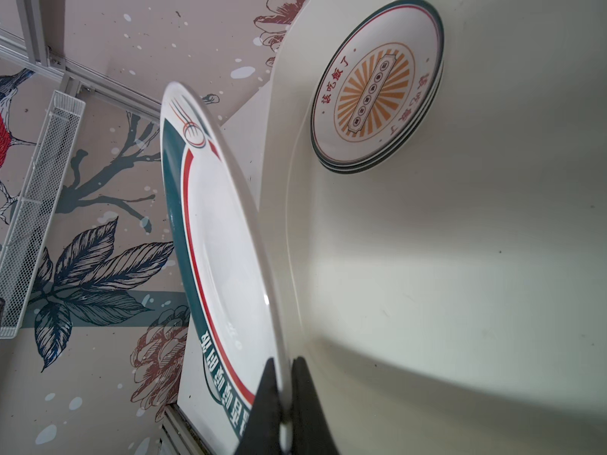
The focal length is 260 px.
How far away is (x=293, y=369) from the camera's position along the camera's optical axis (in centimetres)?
8.5

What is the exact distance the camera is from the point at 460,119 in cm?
24.9

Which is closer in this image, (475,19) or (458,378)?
(458,378)

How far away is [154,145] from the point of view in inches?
27.54

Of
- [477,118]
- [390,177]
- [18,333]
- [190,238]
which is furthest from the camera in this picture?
[18,333]

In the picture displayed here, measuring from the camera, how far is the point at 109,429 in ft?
1.881

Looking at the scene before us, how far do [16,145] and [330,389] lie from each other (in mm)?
761

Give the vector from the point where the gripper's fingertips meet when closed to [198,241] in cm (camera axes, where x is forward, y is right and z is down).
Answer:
(8.1, -6.7, -4.0)

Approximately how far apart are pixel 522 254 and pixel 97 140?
827 millimetres

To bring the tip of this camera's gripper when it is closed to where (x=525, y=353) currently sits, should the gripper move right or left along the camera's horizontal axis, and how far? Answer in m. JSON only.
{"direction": "right", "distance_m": 0.161}

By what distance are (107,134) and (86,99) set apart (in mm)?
87

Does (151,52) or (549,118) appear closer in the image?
(549,118)

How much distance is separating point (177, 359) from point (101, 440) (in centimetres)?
20.8

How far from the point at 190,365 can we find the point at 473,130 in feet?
2.214

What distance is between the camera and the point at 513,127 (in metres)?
0.219

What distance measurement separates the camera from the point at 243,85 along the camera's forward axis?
2.011ft

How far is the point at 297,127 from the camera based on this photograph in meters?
0.381

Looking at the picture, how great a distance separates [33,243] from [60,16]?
0.427 meters

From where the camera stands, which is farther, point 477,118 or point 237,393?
point 477,118

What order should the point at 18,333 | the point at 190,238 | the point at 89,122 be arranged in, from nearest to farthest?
the point at 190,238, the point at 18,333, the point at 89,122

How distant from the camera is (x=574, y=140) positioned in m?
0.192

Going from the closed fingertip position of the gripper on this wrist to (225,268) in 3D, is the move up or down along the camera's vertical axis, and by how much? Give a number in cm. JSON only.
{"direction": "up", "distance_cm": 2.6}

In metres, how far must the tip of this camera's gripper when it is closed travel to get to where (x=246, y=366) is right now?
0.060

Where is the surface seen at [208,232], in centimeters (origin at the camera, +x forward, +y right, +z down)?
(16.0, -6.1, 0.3)

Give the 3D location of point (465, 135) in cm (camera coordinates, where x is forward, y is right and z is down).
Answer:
(24.4, 14.6, -7.9)

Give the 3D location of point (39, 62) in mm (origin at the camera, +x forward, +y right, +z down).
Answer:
(516, -582, -341)

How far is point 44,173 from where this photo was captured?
0.506 metres
